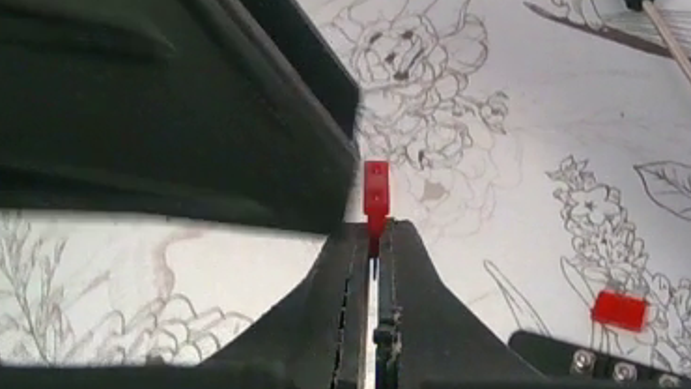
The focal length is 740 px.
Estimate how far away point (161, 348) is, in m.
0.35
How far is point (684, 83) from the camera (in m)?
0.33
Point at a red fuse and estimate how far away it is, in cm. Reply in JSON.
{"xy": [619, 311], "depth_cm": 28.1}
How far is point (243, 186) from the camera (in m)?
0.10
